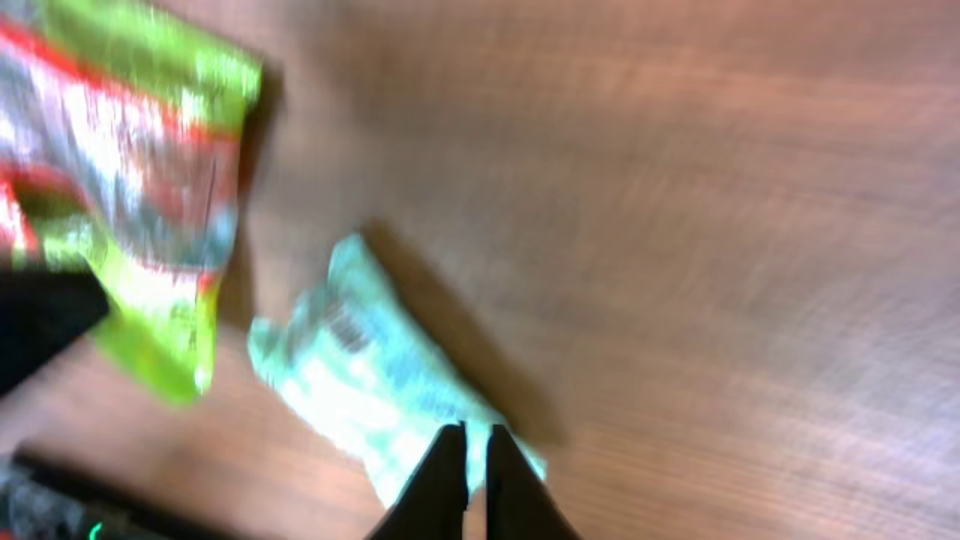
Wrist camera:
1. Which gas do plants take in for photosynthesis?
Carbon dioxide
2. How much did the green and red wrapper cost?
The photo can't show what it cost.
3. How much space is there between your fingertips and the packet @ (360,375)? A rough figure will do. Answer in a sentence.
The gap is 11 cm.
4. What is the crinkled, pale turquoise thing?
It looks like a small packet or wrapper.
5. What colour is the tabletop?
Brown
